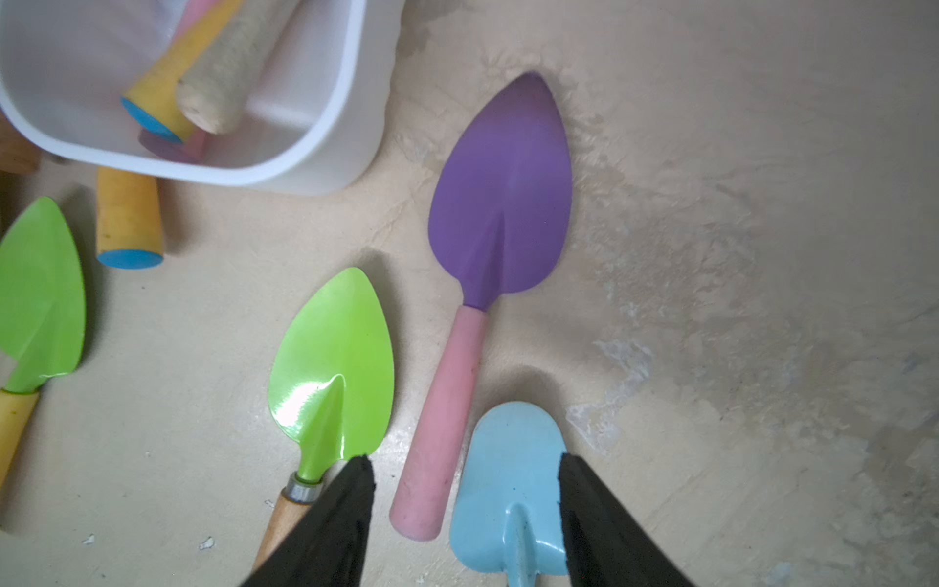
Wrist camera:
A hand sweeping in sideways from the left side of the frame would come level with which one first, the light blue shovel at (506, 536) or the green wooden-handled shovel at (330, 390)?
the green wooden-handled shovel

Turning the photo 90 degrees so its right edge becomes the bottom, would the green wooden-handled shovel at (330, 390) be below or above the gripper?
above

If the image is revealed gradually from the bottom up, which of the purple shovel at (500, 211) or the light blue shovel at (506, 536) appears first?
the light blue shovel

